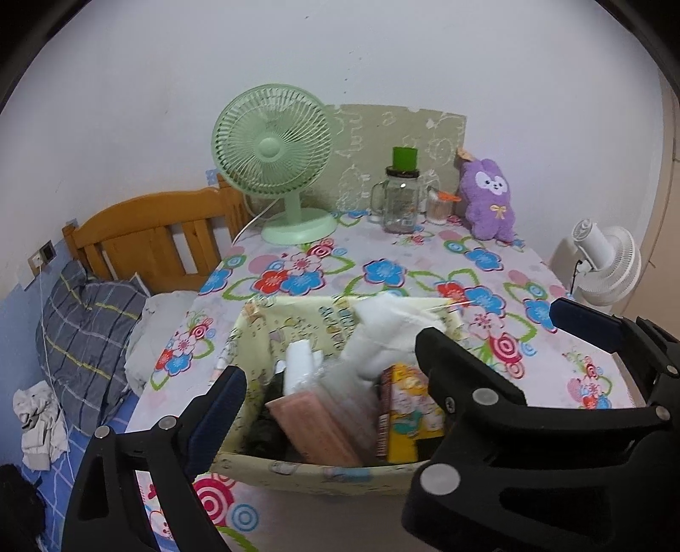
Operator: Tell me how far into the scene the green desk fan at pixel (272,157) sits, measured from the camera. (in centimeters) Leave out the unit.
Robot: 37.4
Operator: Figure out the depth difference between the yellow carton at pixel (410,412) and the closer pale yellow fabric basket at pixel (298,471)
(in centimeters) Leave out the unit.
Robot: 4.9
Operator: Straight-line distance, the pink pack at pixel (315,425) to the purple plush bunny at pixel (489,200)? (in centimeters) Leave out the unit.
Robot: 58.4
Operator: what is distance of the small swab pot at pixel (440,208) to the camera
(in centimeters) Leave out the unit.
Robot: 57.4
